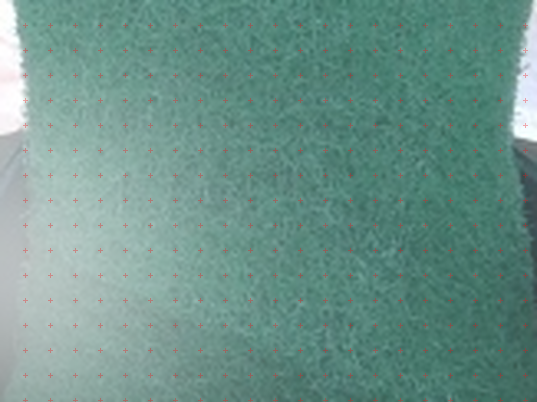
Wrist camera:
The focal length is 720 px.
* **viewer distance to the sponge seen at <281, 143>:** 8.0 centimeters
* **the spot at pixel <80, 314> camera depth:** 8.0 centimeters
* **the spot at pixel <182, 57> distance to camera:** 8.0 centimeters
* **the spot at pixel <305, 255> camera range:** 7.9 centimeters
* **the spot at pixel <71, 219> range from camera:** 8.1 centimeters
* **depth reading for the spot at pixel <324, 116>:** 8.0 centimeters
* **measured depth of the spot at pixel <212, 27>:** 7.9 centimeters
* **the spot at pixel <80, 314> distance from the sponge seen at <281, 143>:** 3.0 centimeters
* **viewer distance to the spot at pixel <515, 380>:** 8.2 centimeters
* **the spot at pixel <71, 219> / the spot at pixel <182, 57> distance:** 2.3 centimeters
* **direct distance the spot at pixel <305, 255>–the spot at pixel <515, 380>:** 2.7 centimeters
